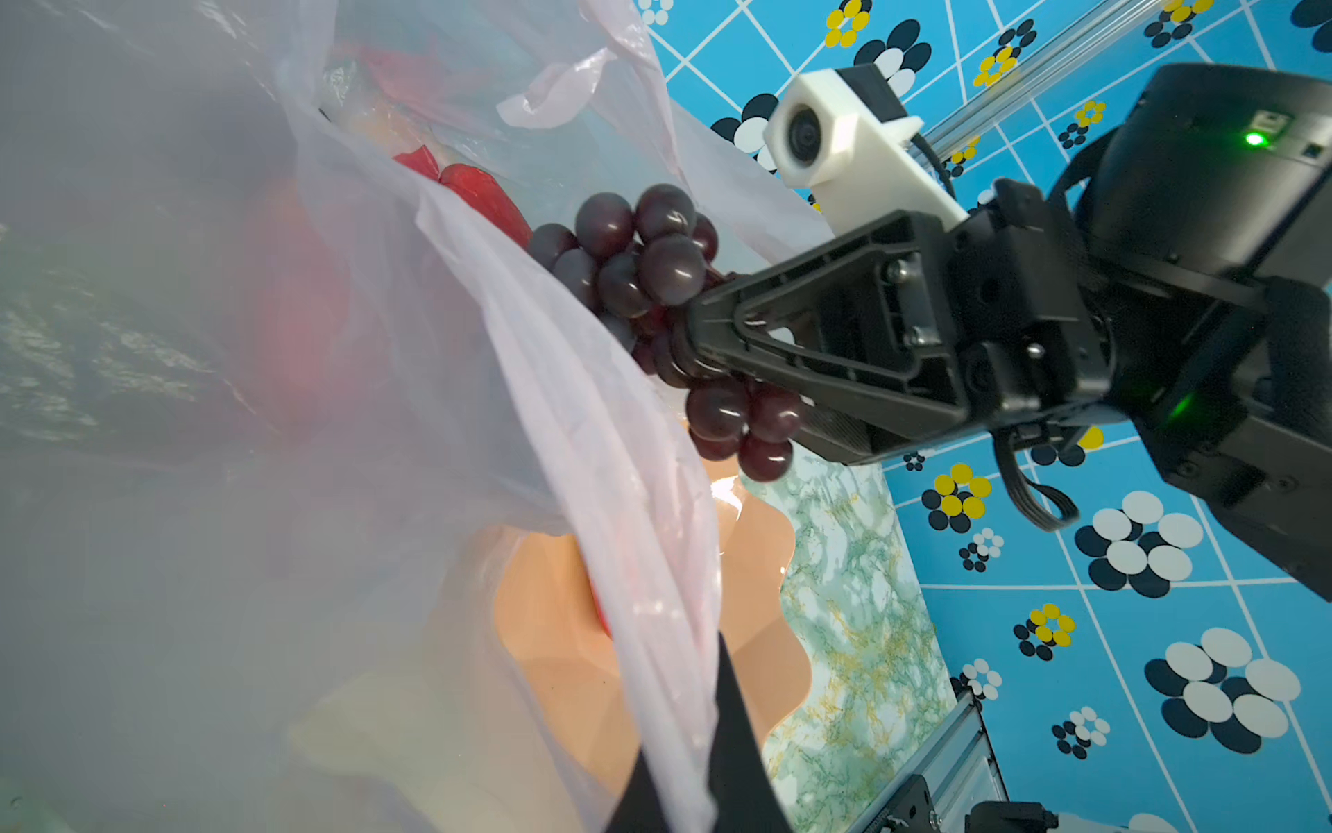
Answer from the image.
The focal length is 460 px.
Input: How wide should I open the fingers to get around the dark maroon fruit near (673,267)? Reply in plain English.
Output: Probably around 1.8 cm.
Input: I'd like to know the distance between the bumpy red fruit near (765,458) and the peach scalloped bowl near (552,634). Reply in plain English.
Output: Approximately 20.3 cm.
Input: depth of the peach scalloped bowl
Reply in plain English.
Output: It's 27.4 cm away.
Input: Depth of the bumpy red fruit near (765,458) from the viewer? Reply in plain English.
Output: Looks like 14.6 cm.
